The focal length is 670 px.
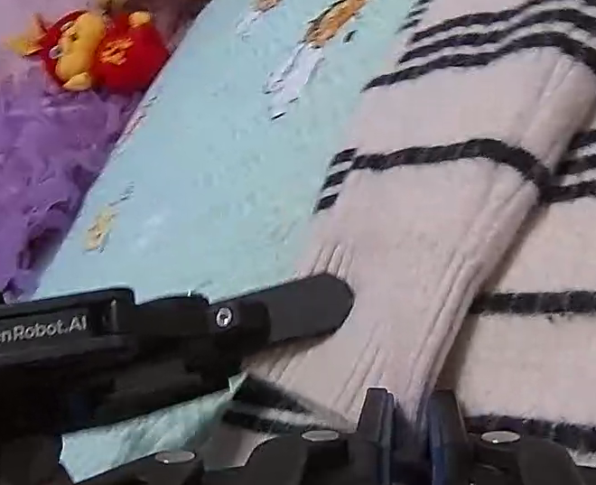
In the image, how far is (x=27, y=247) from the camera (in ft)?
3.39

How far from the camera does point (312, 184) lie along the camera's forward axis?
33.3 centimetres

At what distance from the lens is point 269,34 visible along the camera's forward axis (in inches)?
25.12

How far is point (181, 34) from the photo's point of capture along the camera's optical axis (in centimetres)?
136.2

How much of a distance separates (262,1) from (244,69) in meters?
0.19

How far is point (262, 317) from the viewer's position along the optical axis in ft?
0.71

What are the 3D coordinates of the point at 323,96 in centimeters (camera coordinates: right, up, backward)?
(1.4, 8.6, -39.3)

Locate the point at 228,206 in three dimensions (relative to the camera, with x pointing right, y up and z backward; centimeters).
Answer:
(-4.6, 2.3, -43.6)

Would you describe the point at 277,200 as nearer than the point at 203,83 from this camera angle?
Yes

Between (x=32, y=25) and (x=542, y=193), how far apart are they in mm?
1417

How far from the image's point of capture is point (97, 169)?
1102 mm

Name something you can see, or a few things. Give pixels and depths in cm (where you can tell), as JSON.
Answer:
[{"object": "folded sleeve", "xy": [533, 91]}, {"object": "small red plush", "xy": [94, 50], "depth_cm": 124.5}]

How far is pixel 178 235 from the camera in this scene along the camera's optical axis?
0.50 m

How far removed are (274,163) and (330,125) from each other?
5.6 centimetres

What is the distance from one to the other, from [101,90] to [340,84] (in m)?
0.98

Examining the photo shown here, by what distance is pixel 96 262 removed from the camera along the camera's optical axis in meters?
0.73
